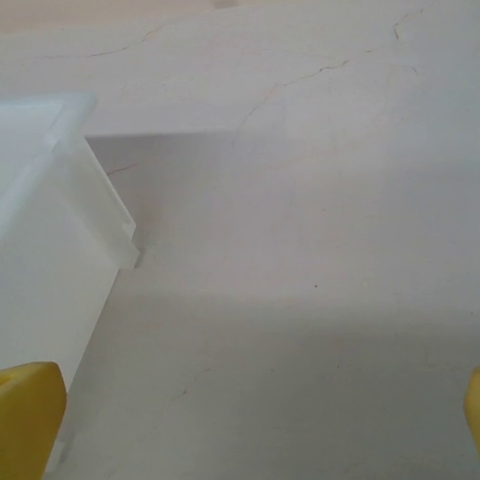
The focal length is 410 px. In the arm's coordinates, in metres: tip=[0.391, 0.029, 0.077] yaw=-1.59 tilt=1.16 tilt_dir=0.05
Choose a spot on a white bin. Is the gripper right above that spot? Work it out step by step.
White bin: pixel (31, 228)
Where the gripper would land: (293, 449)
Gap right in the image ~ -0.082 m
Gap up in the image ~ 0.057 m
Image right, in the arm's axes = (cos(yaw), sin(yaw)) = (cos(-1.59), sin(-1.59)) = (-0.019, -1.000)
Image up, in the arm's axes = (-sin(yaw), cos(yaw)) = (1.000, -0.019)
Move = gap right * image right + gap up * image up = -0.082 * (-0.019, -1.000) + 0.057 * (1.000, -0.019) = (0.059, 0.081) m
Goal = tip + move = (0.391, 0.029) + (0.059, 0.081) = (0.450, 0.110) m
Length of the move = sqrt(0.059**2 + 0.081**2) = 0.100 m
Lined up (within 0.02 m)? 0.100 >= 0.02, so no
